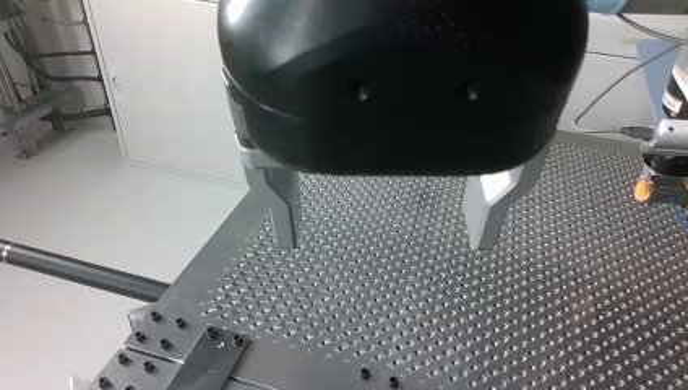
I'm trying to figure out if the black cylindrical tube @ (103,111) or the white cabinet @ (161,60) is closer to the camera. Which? the white cabinet
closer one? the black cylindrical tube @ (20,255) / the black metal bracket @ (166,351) the black metal bracket
